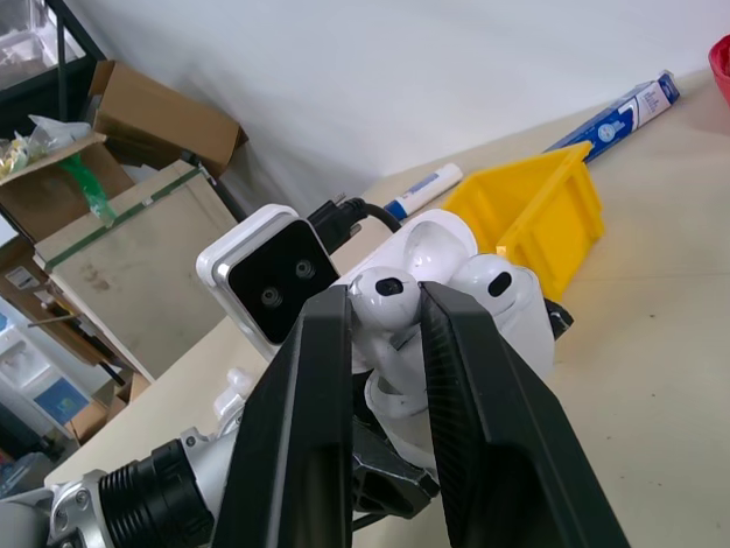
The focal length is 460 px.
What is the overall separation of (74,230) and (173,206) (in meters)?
0.22

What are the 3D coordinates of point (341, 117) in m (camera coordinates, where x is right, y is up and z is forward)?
(-0.050, 0.325, 0.953)

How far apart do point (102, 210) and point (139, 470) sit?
94.4 centimetres

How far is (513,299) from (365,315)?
0.04 m

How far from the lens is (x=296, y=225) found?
185mm

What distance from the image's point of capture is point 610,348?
0.28 m

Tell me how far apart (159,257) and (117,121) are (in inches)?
13.16

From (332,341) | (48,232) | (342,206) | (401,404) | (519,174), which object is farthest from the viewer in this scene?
(48,232)

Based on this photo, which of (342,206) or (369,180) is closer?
(342,206)

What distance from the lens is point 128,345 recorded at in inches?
40.69

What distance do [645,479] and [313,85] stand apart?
2.986ft

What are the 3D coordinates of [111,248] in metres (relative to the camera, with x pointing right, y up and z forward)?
(-0.570, 0.057, 1.024)

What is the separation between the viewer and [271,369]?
0.07 m

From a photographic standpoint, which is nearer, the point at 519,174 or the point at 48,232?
the point at 519,174

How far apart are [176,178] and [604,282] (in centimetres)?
104.9

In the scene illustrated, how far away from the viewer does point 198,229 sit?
1155mm

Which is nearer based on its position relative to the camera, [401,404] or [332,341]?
[332,341]

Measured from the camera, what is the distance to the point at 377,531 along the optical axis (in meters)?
0.26

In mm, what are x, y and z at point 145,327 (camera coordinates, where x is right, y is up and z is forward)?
(-508, -122, 1057)

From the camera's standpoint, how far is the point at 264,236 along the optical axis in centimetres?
18.0

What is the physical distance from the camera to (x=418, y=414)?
109 millimetres

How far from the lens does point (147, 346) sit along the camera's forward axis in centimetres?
105.8

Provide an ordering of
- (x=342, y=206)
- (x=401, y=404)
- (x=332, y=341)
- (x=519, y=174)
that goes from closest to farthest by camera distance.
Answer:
1. (x=332, y=341)
2. (x=401, y=404)
3. (x=342, y=206)
4. (x=519, y=174)
